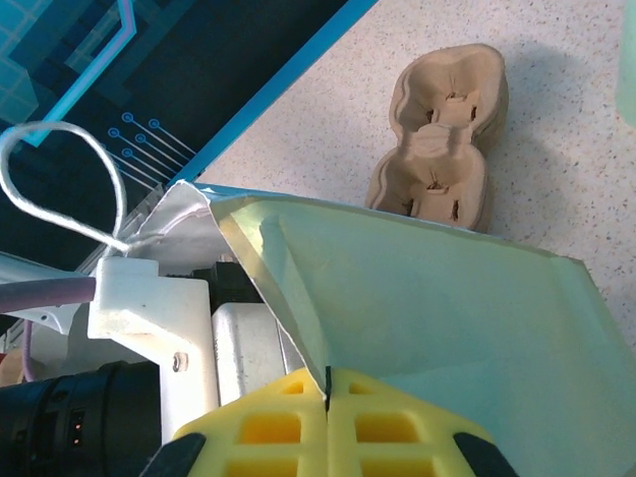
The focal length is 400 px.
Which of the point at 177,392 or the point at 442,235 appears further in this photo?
the point at 442,235

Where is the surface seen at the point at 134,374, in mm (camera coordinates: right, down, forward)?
(-74, 55, 161)

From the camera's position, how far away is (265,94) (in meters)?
0.720

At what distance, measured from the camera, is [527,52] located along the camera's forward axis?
448mm

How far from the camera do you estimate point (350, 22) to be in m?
0.663

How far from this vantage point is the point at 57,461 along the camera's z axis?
0.459 feet

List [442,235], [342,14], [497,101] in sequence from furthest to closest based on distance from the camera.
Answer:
1. [342,14]
2. [497,101]
3. [442,235]

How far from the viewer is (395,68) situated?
55.3 centimetres

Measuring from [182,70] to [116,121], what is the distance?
14.0cm

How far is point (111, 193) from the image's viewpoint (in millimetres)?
752

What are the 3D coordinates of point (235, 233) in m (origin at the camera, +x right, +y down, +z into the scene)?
(-0.020, -0.001, 0.097)

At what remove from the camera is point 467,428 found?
63 mm

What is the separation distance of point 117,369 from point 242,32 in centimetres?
63.6

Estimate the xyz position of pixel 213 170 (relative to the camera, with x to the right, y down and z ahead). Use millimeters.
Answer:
(-183, -119, 698)

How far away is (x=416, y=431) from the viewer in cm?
6.6

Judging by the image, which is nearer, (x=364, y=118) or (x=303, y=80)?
(x=364, y=118)

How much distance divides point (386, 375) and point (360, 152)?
45.0cm

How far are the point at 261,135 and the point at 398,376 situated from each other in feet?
1.977

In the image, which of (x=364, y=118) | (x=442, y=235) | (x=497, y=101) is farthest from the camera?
(x=364, y=118)

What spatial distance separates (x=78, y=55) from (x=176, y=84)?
0.143 m

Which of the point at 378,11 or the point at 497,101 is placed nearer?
the point at 497,101

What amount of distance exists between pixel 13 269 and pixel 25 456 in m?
0.332

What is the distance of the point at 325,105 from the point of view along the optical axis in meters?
0.604
